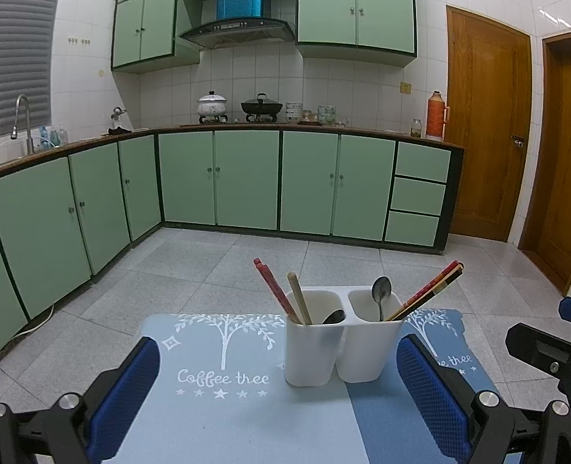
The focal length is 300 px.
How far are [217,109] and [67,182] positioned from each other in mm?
1239

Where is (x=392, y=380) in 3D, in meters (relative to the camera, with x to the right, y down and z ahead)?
(0.161, 0.217, 0.376)

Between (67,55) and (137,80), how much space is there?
0.912m

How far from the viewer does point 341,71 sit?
6.793 feet

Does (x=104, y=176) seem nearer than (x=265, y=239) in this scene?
Yes

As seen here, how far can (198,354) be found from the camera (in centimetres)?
41.2

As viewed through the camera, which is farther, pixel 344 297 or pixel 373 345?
pixel 344 297

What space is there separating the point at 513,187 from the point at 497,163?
29.7 cm

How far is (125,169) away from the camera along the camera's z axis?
66.44 inches

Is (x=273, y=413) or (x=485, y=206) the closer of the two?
(x=273, y=413)

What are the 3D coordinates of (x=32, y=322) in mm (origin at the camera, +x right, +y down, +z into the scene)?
(-1278, 429, 1029)

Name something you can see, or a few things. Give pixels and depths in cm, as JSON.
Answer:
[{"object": "white utensil holder", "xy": [337, 339], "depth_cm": 33.2}]

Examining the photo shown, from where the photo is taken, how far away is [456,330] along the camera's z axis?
47.8 cm

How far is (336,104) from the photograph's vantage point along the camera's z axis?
217.5 cm

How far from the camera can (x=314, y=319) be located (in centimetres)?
37.6

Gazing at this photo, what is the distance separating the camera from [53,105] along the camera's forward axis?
142.5 centimetres

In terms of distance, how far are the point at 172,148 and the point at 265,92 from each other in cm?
88.4

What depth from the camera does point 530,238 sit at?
2068 mm
